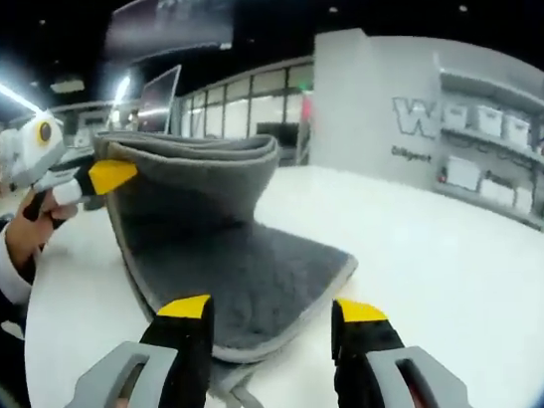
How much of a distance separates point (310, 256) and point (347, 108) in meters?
2.921

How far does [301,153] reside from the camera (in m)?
2.955

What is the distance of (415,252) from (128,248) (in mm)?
393

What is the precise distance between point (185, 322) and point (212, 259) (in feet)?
0.404

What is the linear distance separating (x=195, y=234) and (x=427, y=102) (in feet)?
9.582

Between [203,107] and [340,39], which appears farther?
[203,107]

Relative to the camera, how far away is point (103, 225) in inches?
11.12

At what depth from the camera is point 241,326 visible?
0.121 meters

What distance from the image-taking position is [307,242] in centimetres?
24.8

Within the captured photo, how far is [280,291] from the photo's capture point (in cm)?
16.0

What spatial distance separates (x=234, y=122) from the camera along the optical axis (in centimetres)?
457.9

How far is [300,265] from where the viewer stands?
7.84 inches

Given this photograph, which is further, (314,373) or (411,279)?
(411,279)

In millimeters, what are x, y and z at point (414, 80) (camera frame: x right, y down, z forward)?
(1833, -1583, 1906)

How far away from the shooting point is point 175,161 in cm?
17.5

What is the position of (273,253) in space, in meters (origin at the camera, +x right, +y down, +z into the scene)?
(0.002, 0.052, 0.219)

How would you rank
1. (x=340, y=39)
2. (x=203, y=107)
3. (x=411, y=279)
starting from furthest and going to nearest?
(x=203, y=107) > (x=340, y=39) > (x=411, y=279)

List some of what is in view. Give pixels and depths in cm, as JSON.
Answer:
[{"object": "grey quilted towel", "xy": [234, 275], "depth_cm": 17.6}, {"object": "white table", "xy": [433, 255], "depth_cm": 26.1}, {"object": "monitor", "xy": [159, 96], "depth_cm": 57.7}]
